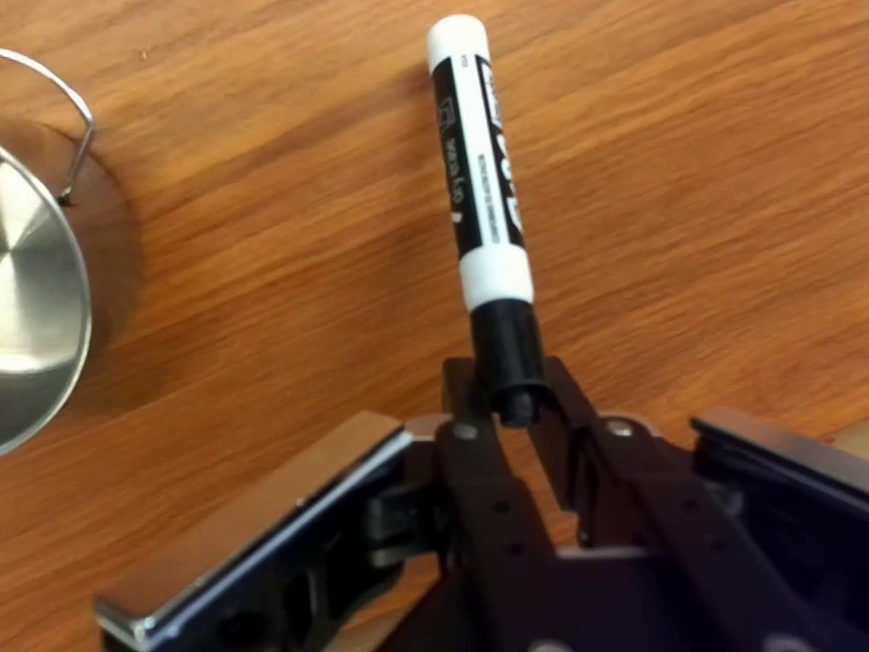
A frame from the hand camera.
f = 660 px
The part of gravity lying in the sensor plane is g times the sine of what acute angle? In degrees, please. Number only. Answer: 18
